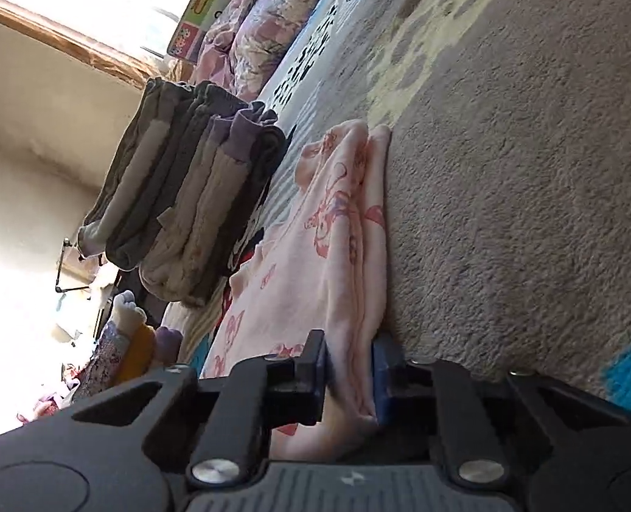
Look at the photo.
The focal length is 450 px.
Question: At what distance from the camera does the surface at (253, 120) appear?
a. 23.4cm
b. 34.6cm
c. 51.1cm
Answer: c

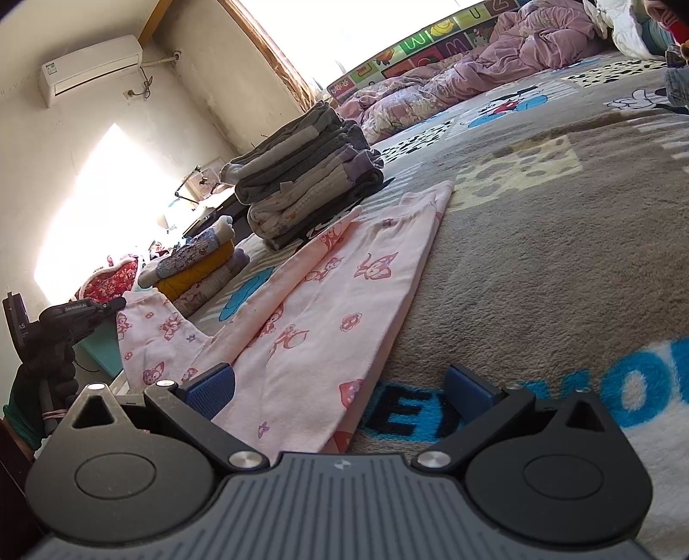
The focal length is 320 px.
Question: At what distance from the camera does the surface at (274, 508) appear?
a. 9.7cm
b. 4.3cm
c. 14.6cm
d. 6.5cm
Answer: b

